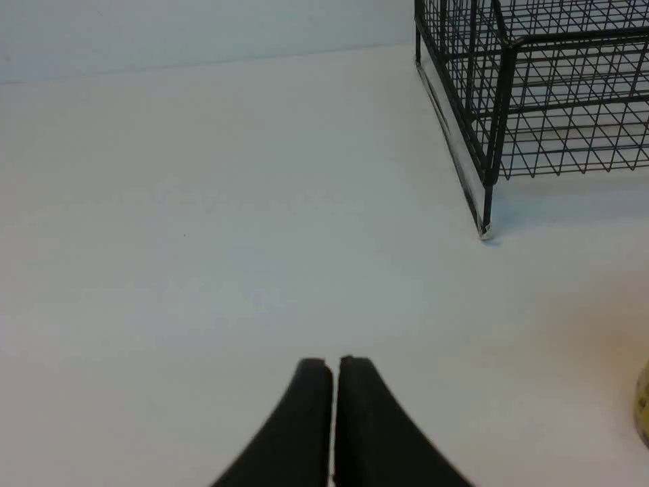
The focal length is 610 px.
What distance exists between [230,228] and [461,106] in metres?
0.164

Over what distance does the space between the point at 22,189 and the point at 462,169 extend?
1.000 feet

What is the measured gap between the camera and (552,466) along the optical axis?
253 millimetres

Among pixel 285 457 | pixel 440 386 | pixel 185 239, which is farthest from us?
pixel 185 239

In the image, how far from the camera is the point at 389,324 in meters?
0.316

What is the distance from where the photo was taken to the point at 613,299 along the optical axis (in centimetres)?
32.3

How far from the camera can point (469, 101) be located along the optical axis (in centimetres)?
35.8

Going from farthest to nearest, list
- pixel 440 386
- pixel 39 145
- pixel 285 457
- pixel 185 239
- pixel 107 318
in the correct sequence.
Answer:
pixel 39 145 → pixel 185 239 → pixel 107 318 → pixel 440 386 → pixel 285 457

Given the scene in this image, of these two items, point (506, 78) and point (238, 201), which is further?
point (238, 201)

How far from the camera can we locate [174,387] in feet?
0.961

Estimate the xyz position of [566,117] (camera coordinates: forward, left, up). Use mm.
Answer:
(460, -181, 94)

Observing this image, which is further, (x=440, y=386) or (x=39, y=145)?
(x=39, y=145)

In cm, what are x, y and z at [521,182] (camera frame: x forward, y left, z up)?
(40.4, -13.0, 4.0)

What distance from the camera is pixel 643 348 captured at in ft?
0.974

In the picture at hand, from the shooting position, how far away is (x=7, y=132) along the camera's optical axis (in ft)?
1.606

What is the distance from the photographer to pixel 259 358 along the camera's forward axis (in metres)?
0.303

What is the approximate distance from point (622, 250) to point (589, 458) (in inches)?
5.57

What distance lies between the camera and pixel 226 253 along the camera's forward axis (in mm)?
365

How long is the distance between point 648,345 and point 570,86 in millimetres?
255

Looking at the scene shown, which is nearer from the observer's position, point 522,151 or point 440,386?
point 440,386

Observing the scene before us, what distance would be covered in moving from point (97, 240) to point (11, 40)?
0.878 feet

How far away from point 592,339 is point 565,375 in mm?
29

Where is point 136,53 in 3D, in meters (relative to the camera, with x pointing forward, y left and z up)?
(0.553, 0.169, 0.171)
